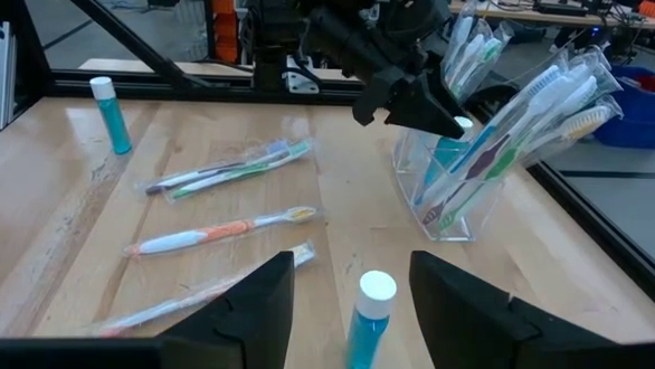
**Sorting objects by depth in ascending order, with depth measured from the camera, which comes first, the white-capped blue bottle at (378, 285) or the small blue bottle at (100, 83)?**
the white-capped blue bottle

**If the camera were pointing due south, would the white-capped blue bottle at (378, 285) be west or east of the small blue bottle at (100, 83)?**
west

**If the small blue bottle at (100, 83) were pushed toward the right edge of the photo, would it get horizontally farther from the white-capped blue bottle at (378, 285)?**
no

